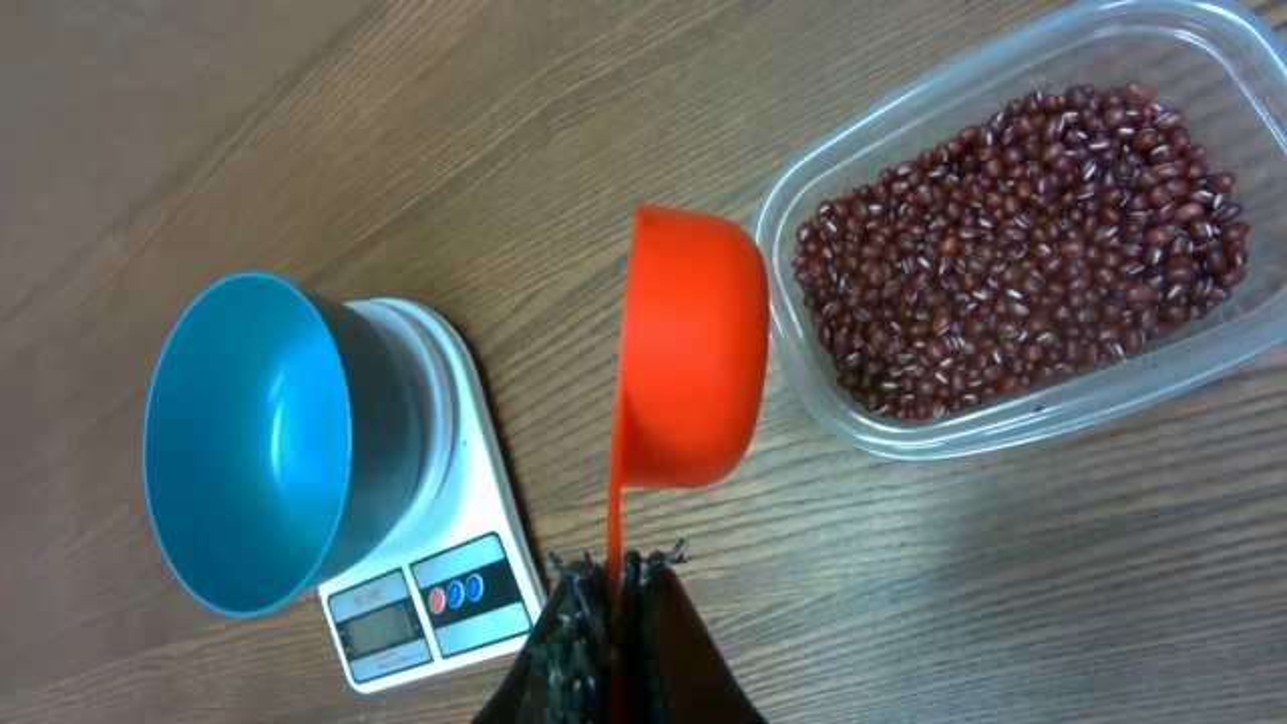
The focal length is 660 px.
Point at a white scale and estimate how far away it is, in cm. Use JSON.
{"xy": [431, 610], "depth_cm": 36.1}
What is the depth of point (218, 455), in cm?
37.3
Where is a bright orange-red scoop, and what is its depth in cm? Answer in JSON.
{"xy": [694, 330], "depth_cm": 9.9}
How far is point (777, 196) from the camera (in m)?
0.235
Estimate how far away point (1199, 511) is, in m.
0.231
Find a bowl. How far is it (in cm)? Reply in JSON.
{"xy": [1199, 49], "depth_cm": 19.1}
